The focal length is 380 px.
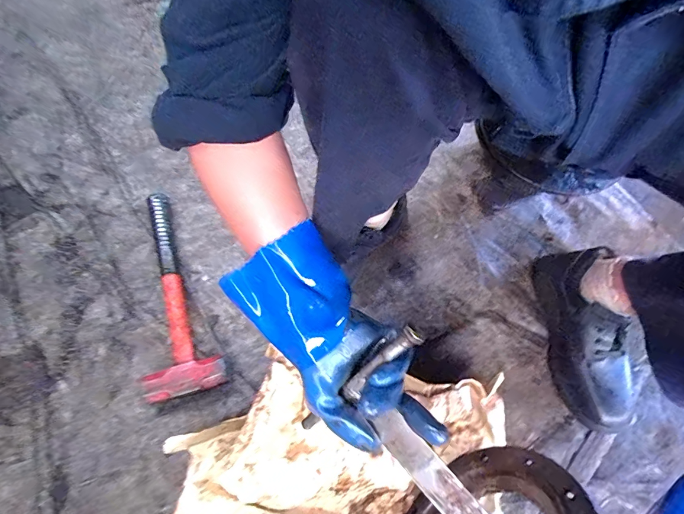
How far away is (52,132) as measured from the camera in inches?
26.11

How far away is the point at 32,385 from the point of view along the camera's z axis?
528 millimetres

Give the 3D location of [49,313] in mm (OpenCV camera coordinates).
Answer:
(-430, 83, 558)

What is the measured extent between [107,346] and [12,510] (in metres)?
0.21

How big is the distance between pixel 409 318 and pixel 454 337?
0.07 meters

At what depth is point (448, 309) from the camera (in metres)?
0.59

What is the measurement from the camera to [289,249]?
325 millimetres

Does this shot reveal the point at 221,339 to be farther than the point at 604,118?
Yes

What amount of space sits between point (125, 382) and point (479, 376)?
506mm

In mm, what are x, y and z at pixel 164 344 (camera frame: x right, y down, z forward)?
(-258, 127, 552)

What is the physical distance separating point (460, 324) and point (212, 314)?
377 mm

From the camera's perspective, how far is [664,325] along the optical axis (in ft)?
1.35

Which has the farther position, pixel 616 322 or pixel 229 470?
pixel 616 322

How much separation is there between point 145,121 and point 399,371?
2.148 feet

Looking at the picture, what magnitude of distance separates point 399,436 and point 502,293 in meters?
0.36

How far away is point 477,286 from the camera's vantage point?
2.009 feet

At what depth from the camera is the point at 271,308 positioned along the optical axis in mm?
337

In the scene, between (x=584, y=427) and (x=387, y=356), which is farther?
(x=584, y=427)

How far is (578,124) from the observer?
0.755 feet

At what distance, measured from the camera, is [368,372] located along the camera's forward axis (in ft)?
1.08

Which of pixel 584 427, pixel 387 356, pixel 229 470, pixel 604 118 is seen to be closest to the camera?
pixel 604 118

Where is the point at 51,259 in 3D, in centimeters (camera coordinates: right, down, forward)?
(-45.4, 0.4, 59.2)

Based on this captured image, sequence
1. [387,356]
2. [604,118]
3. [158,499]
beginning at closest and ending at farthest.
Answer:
[604,118] < [387,356] < [158,499]
